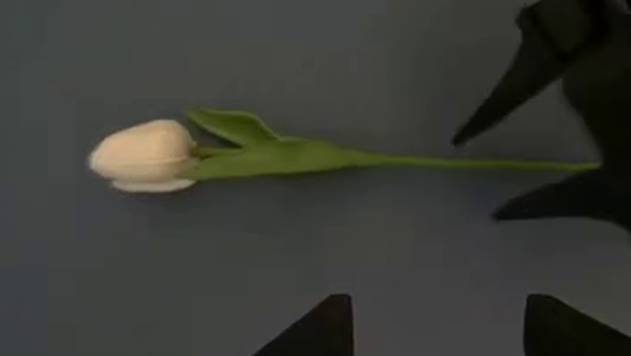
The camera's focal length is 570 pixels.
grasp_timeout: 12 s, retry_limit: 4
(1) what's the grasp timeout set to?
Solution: 12 s
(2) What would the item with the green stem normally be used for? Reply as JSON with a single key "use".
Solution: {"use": "decoration"}
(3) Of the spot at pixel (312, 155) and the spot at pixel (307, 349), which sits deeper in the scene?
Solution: spot at pixel (312, 155)
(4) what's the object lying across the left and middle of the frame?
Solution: It's a tulip with a pale bloom and a green stem.
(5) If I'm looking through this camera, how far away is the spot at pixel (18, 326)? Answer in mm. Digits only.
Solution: 292
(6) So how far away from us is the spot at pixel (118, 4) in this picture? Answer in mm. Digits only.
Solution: 313
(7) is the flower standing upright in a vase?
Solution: No, it's lying flat.
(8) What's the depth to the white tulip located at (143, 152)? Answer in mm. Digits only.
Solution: 272
